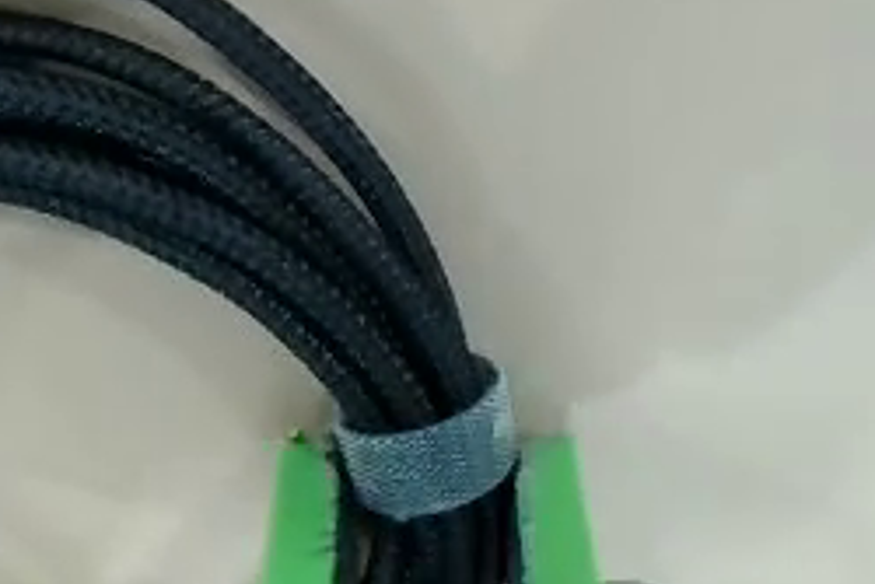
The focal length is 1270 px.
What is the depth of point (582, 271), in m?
0.149
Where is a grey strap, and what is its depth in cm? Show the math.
Pixel: (418, 470)
Edges: (350, 486), (514, 424)
Size in pixels = √((514 - 350)² + (486 - 424)²) = 175 px
Real size ≈ 2.0 cm
Depth = focal length · real size / size in pixels = 1270 · 2.0 / 175 = 14.5 cm
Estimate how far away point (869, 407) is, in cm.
16.2
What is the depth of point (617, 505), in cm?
16.2
